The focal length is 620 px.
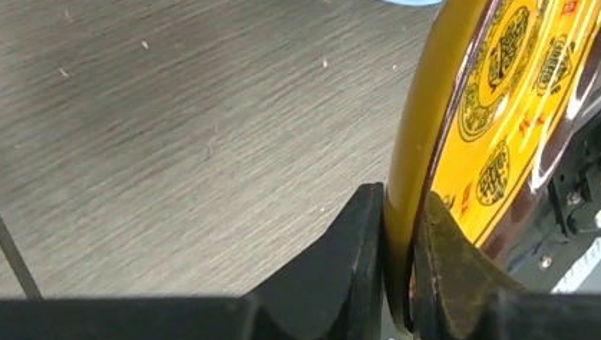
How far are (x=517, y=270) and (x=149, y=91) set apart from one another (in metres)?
0.288

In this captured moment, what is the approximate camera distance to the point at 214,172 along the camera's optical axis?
0.303m

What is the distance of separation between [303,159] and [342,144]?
0.027 m

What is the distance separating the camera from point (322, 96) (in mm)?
331

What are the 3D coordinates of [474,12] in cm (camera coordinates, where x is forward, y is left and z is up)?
(9.2, -2.7, 2.5)

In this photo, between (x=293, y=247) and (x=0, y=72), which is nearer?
(x=0, y=72)

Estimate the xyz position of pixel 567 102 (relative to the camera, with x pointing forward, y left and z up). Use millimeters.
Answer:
(207, -94, 24)

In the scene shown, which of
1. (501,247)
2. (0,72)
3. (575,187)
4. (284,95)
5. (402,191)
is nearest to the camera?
(402,191)

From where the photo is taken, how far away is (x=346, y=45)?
336mm

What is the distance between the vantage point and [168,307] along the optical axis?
0.118ft

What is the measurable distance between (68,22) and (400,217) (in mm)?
196

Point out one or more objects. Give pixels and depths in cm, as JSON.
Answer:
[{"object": "small yellow patterned plate", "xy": [528, 48], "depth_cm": 16.8}]

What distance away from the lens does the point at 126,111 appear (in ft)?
0.907

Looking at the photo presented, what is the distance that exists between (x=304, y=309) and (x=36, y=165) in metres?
0.212

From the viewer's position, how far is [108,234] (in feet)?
0.917

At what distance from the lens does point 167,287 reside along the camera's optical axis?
297 millimetres

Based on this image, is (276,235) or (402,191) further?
(276,235)

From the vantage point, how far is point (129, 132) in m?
0.279
